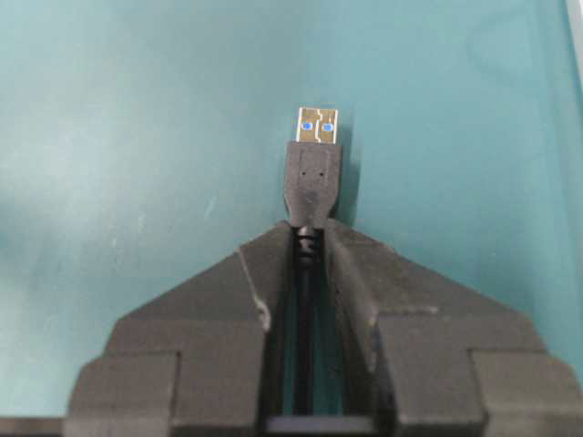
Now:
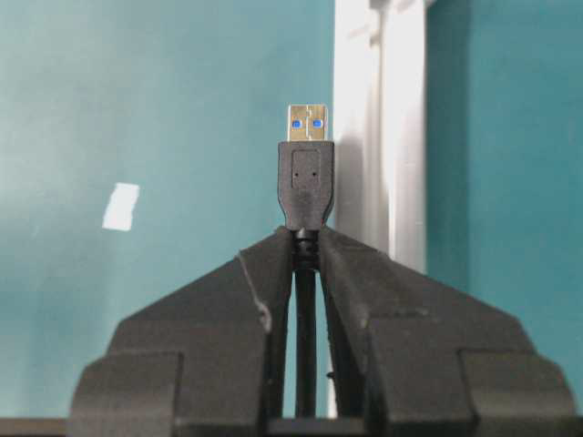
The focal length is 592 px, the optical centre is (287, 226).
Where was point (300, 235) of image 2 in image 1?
moved
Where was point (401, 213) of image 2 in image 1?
out of view
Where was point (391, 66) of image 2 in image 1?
out of view
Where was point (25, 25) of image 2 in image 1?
out of view
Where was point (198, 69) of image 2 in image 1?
out of view
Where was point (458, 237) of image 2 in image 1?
out of view
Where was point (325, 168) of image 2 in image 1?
moved
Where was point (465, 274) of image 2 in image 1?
out of view
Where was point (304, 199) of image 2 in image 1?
moved
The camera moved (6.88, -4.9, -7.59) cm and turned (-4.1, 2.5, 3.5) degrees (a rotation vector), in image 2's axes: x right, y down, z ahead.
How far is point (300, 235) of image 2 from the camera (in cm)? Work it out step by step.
In image 1: it moved, so can't triangulate
Estimated depth ≈ 15.8 cm
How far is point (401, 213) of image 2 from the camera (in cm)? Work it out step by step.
In image 1: out of view, so can't triangulate
Estimated depth ≈ 18.6 cm
